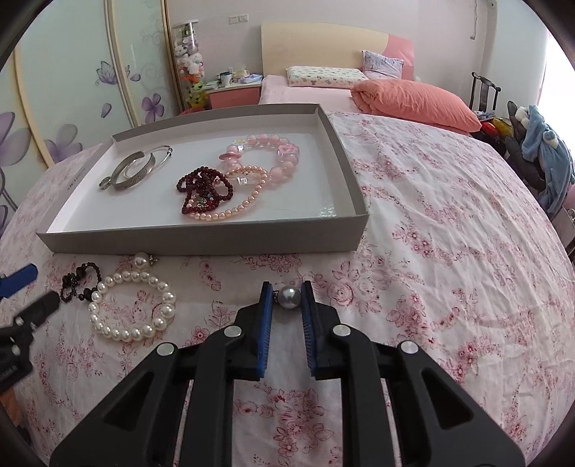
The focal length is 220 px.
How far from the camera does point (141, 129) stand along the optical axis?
10.05 inches

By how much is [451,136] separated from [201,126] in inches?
16.92

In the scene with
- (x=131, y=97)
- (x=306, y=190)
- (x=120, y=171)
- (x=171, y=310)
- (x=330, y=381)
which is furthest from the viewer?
(x=131, y=97)

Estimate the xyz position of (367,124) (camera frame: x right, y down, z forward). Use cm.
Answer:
(12.2, -16.4, 29.1)

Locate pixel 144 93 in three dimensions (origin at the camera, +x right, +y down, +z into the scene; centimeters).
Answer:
(-111.4, -109.4, 120.1)

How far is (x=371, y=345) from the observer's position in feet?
0.217

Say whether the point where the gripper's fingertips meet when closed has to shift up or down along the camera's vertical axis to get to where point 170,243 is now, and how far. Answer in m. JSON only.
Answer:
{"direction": "up", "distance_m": 0.030}

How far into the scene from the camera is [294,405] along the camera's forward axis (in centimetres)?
8.8

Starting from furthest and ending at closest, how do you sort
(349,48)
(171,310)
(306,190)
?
1. (349,48)
2. (306,190)
3. (171,310)

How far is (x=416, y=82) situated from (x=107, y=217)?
1474 millimetres

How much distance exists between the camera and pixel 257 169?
183 mm

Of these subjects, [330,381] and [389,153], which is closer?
[330,381]

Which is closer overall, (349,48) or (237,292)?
(237,292)

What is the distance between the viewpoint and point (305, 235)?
13.0cm

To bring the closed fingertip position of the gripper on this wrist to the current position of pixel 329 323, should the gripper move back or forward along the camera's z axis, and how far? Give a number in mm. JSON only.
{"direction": "back", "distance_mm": 45}

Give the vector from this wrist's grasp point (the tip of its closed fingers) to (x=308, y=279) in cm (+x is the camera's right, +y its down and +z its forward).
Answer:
(1.2, -0.8, 0.7)

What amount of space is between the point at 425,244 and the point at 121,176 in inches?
13.34

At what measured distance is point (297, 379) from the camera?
97 mm

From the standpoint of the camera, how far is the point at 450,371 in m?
0.087

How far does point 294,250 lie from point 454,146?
0.348 meters

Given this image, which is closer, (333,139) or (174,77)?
(333,139)

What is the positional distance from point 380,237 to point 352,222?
0.046 metres

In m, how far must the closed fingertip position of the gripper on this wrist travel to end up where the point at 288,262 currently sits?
0.023

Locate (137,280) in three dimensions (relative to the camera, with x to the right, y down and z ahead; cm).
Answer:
(-10.7, 3.4, 13.1)

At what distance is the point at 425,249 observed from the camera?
5.79 inches

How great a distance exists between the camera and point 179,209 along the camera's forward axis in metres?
0.177

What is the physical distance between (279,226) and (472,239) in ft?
0.581
